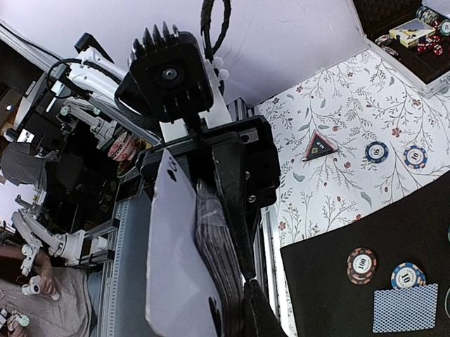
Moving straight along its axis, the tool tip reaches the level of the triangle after 32 cm.
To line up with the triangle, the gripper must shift right.
